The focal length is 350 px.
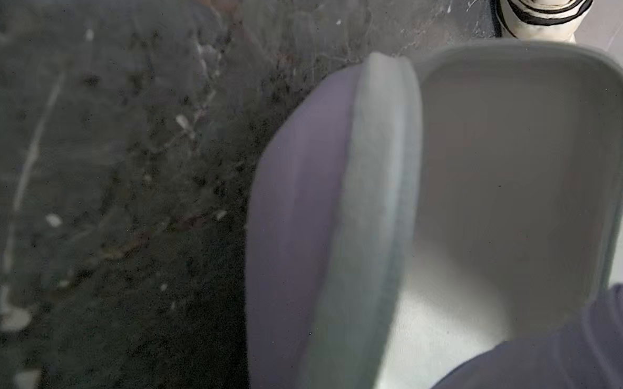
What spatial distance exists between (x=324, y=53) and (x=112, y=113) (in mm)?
65

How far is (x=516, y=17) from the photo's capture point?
0.235m

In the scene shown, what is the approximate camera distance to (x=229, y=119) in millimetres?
78

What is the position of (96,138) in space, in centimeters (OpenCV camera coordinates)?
(-3.6, -0.9, 5.5)

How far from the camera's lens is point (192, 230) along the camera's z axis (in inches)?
3.13

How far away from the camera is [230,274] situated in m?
0.095

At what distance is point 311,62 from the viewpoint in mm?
97

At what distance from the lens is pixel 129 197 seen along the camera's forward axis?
2.52 inches

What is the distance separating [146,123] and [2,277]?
0.101 ft

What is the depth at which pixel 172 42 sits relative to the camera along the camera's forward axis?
61 millimetres

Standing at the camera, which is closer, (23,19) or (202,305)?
(23,19)

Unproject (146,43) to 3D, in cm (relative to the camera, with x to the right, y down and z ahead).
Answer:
(-2.9, -2.5, 5.7)

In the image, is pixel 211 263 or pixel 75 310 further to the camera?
pixel 211 263

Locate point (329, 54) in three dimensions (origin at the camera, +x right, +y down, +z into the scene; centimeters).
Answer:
(0.5, -4.0, 10.4)

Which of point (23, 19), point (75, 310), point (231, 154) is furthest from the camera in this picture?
point (231, 154)

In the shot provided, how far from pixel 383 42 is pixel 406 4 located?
22 mm

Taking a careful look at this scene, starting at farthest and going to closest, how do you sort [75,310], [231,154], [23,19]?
[231,154] → [75,310] → [23,19]

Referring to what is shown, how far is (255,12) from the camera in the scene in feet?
0.246

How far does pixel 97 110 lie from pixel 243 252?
0.175ft

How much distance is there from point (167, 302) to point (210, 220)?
1.9 centimetres

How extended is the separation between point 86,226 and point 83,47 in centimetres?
2.8

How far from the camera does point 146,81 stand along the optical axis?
2.32 inches
